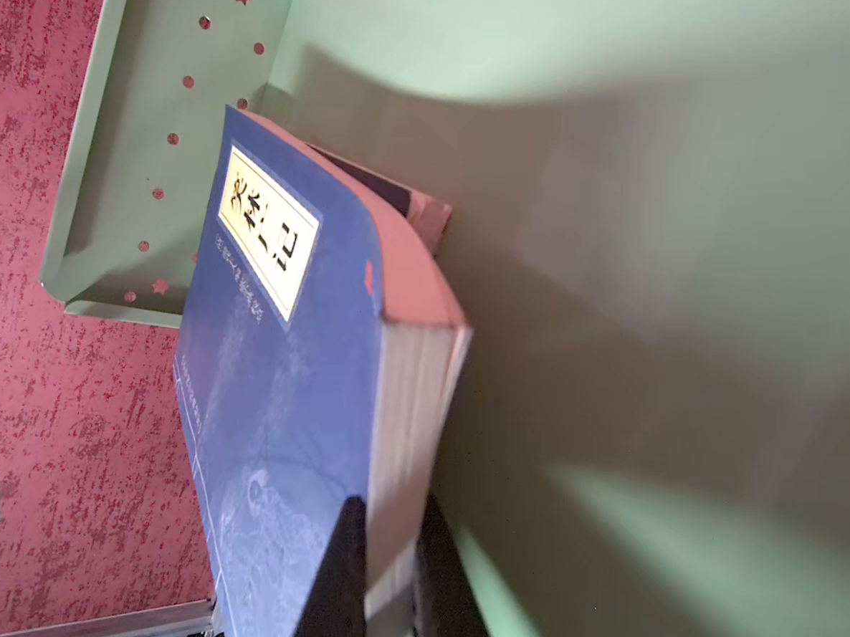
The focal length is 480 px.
Q1. Estimate the sideways and vertical offset of the navy book from the gripper's line of sight.
A) left: 0.012 m, up: 0.020 m
B) left: 0.012 m, down: 0.020 m
A1. A)

Q2. Robot, how far forward along the gripper's axis is the navy book from your fingertips?
A) 0.020 m
B) 0.032 m
C) 0.012 m
A2. B)

